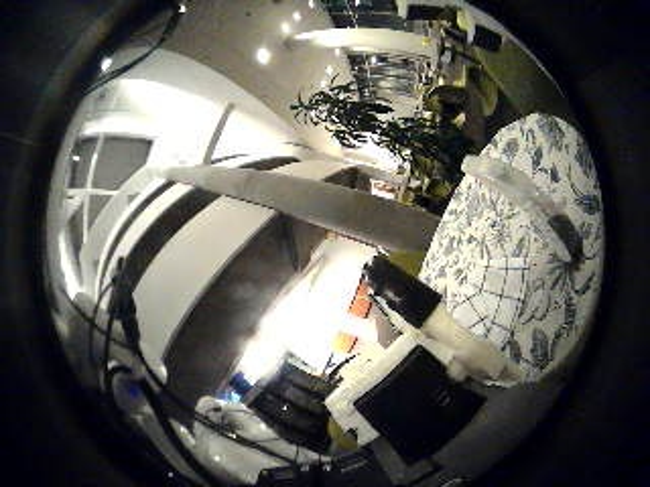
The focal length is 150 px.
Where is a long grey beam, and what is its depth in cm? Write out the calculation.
Position in the image: (285, 193)
Opposite edges: (295, 218), (306, 179)
Size in the image = √((306 - 295)² + (218 - 179)²) = 41 px
True size ≈ 59.0 cm
Depth = focal length · true size / size in the image = 150 · 59.0 / 41 = 215.9 cm
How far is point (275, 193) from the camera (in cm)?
226.4
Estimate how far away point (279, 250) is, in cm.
271.4
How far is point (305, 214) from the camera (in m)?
2.14
